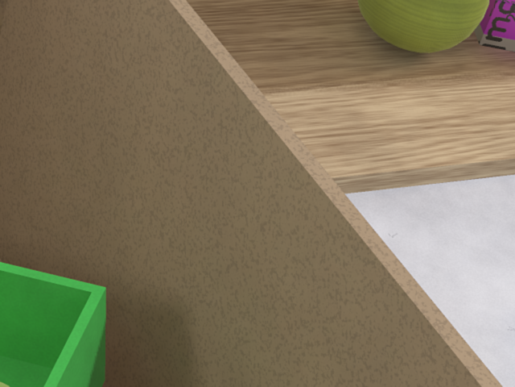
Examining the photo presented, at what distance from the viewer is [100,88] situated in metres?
0.58

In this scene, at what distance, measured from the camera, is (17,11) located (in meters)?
0.63

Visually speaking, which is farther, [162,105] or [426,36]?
[426,36]

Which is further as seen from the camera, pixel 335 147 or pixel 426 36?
pixel 426 36

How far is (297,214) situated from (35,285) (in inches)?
3.32

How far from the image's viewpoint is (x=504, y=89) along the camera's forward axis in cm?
88.3

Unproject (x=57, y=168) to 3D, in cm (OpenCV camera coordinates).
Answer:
(-7.5, -1.0, 61.7)

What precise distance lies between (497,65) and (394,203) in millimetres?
151

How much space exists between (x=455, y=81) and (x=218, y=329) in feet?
1.24

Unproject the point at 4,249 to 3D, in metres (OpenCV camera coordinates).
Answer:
(-0.102, 0.023, 0.665)

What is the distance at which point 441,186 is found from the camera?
811 mm

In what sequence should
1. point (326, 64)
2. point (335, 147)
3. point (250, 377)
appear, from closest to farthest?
point (250, 377)
point (335, 147)
point (326, 64)

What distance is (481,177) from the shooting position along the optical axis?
827 mm

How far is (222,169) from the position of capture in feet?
1.70

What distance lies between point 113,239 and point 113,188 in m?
0.02

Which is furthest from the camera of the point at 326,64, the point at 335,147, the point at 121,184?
the point at 326,64

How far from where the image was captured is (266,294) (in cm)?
50.5

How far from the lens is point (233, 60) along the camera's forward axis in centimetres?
51.7

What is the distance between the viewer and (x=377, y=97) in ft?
2.75

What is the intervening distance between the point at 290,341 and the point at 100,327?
5.9 cm

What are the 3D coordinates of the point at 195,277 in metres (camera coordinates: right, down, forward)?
(-0.021, 0.028, 0.540)

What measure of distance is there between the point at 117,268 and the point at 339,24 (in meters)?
0.34

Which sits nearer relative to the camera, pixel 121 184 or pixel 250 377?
pixel 250 377
